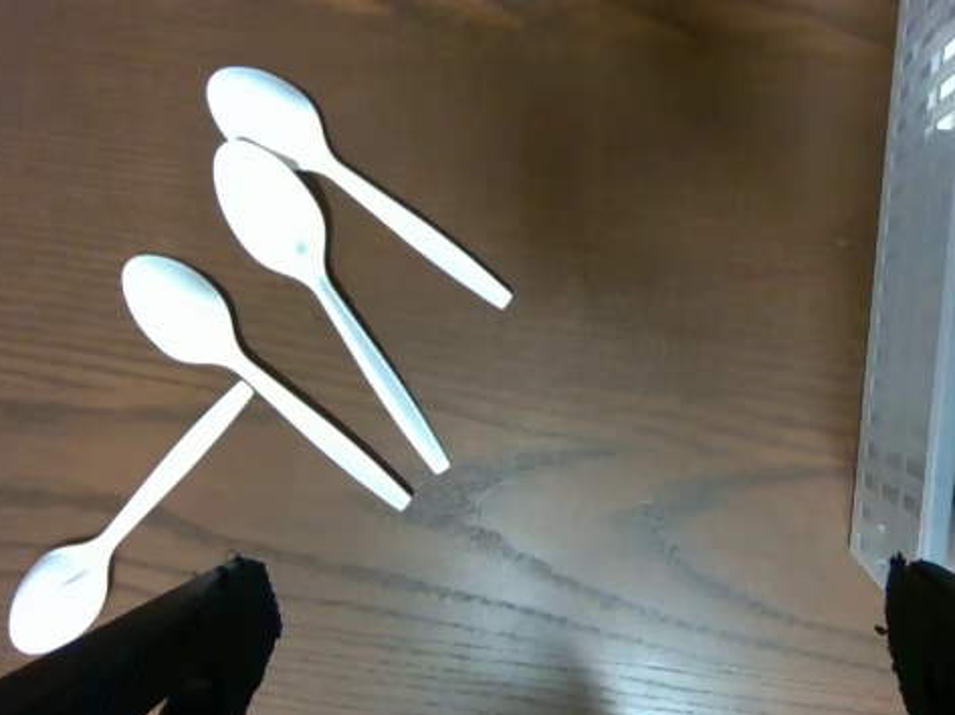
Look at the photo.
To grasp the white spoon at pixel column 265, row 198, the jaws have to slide left.
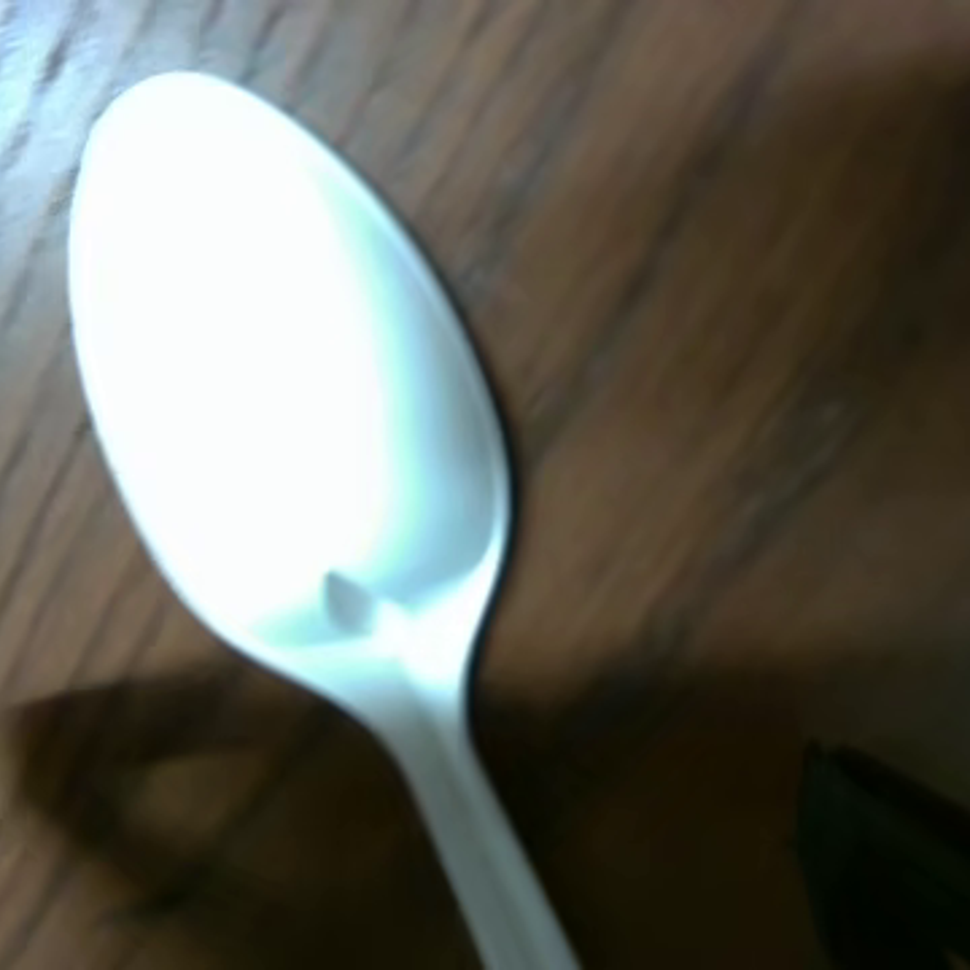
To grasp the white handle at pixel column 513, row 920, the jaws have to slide right.
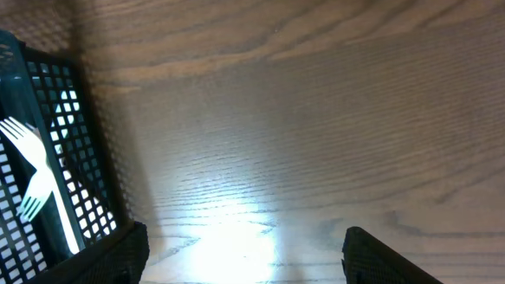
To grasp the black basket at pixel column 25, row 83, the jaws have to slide left.
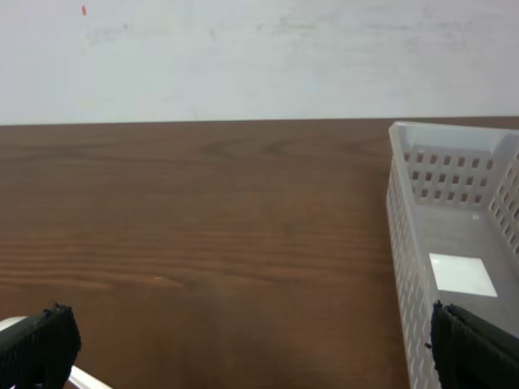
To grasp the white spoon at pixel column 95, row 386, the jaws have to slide left.
